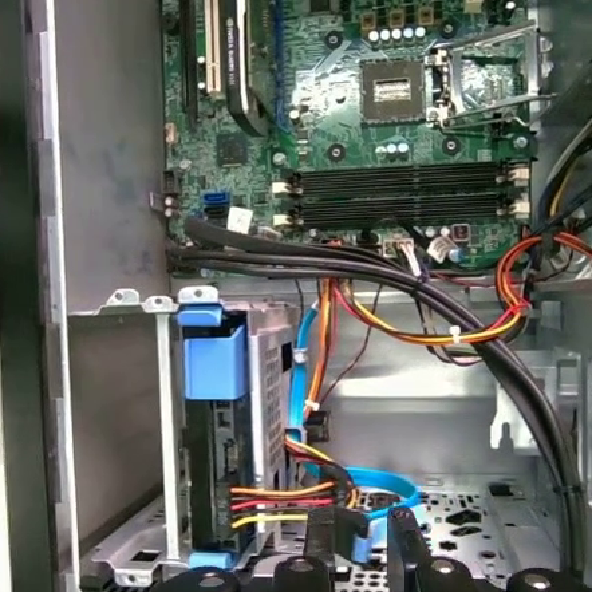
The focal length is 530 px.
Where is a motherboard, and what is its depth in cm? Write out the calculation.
Pixel: (358, 119)
Edges: (165, 131), (528, 131)
Apparent span = 528 − 165 = 363 px
Physical span ≈ 24.2 cm
Distance = focal length × physical span ÷ apparent span = 530 × 24.2 ÷ 363 = 35.3 cm
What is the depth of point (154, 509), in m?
0.295
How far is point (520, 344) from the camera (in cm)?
33.8
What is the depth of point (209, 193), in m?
0.359
